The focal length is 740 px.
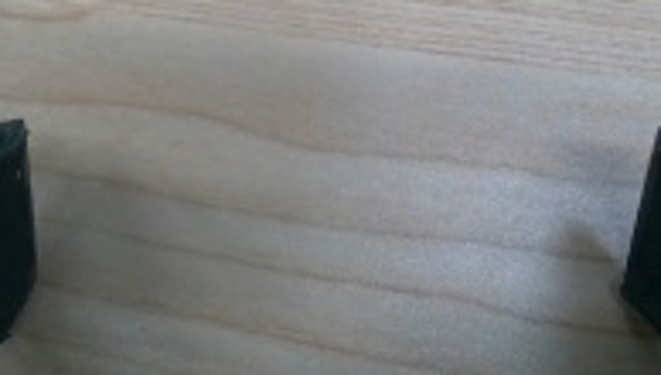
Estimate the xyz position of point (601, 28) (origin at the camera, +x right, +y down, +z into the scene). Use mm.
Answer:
(45, -27, 127)

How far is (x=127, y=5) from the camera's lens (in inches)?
4.72

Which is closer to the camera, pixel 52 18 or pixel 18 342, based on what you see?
pixel 18 342

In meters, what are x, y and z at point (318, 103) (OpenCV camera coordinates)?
(-0.002, -0.013, 0.116)

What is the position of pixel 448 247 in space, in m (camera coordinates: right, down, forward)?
(0.016, 0.008, 0.109)

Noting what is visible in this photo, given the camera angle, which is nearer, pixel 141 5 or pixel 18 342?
pixel 18 342

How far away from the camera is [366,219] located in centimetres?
10.9

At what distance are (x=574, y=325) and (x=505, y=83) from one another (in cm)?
3.8

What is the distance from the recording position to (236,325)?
0.102 metres

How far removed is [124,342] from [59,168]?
0.028m

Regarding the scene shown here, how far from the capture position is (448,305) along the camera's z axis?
0.347 feet

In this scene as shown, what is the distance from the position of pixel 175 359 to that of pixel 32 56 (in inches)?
2.13

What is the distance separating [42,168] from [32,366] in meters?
0.029

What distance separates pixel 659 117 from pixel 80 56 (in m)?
0.092

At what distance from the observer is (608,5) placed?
0.129 meters

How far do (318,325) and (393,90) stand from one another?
39 millimetres

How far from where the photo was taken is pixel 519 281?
10.8 cm

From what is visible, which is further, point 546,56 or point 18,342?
point 546,56

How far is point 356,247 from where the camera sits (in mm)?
107

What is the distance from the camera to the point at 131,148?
110 millimetres

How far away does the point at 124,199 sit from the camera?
0.351 ft
